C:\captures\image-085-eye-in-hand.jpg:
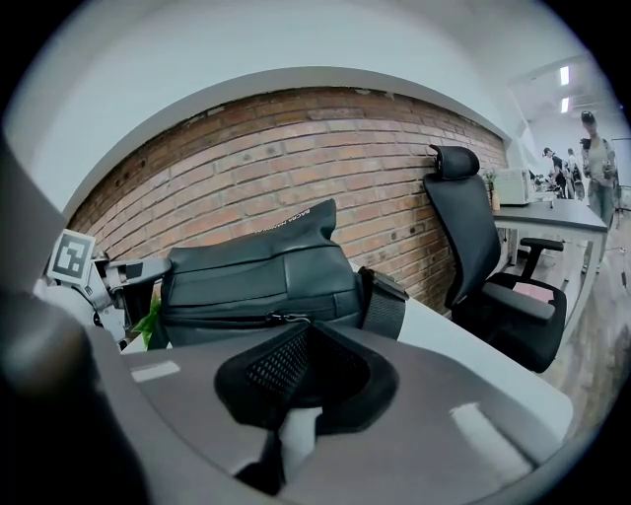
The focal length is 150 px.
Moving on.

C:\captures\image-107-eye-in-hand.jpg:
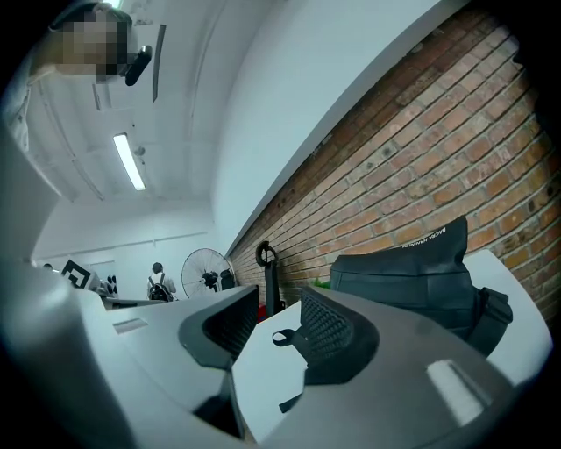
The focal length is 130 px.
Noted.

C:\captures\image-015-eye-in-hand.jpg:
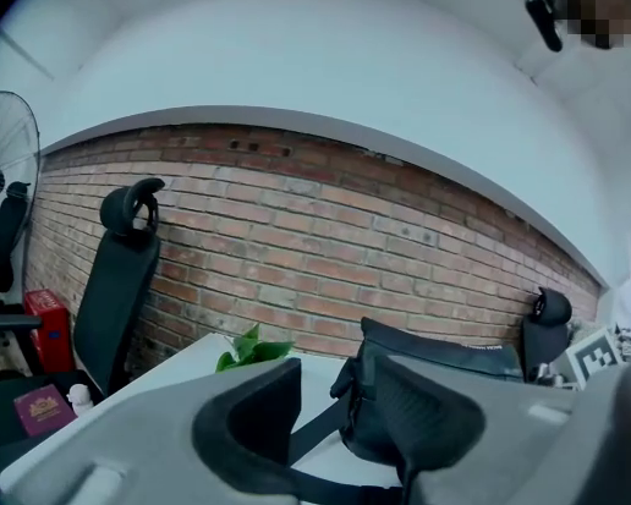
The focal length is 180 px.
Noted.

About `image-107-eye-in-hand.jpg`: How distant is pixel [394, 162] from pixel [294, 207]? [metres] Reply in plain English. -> distance from pixel [294, 207] to pixel [394, 162] is roughly 0.574 m
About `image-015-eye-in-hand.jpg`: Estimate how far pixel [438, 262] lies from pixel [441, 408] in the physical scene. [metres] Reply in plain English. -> Measured point to point, pixel [441, 408] and pixel [438, 262] are 0.617 m apart.
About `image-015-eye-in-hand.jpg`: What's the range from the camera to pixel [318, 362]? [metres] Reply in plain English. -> Measured from the camera, pixel [318, 362] is 0.486 m away.
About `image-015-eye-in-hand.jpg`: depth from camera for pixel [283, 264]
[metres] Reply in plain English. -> Pixel [283, 264] lies at roughly 0.547 m from the camera.
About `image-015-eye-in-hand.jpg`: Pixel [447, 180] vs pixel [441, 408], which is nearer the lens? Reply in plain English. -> Of pixel [441, 408] and pixel [447, 180], the one nearer the lens is pixel [441, 408].
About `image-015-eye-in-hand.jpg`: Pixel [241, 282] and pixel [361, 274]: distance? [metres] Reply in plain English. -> The segment joining pixel [241, 282] and pixel [361, 274] has a length of 0.362 m.
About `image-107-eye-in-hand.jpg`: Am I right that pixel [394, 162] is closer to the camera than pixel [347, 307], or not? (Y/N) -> N
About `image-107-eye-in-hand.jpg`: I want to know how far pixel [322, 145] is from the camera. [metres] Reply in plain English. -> Measured from the camera, pixel [322, 145] is 0.586 m away.
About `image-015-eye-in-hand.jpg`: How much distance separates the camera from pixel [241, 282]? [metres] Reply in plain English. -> The range from the camera to pixel [241, 282] is 0.543 m.
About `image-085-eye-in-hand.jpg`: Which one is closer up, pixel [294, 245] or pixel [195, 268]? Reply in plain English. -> Of the two, pixel [294, 245] and pixel [195, 268], the one nearest the camera is pixel [294, 245].
